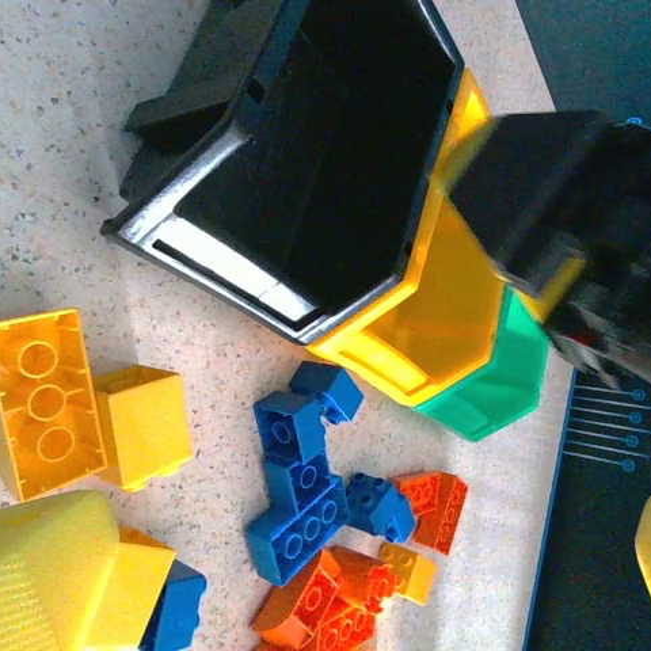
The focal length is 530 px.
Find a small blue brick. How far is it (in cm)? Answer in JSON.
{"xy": [330, 383], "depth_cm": 30.1}
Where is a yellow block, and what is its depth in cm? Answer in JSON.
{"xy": [140, 399], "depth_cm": 20.5}
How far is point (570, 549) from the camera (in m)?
0.787
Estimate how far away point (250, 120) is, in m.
0.179
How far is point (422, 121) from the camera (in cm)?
28.8
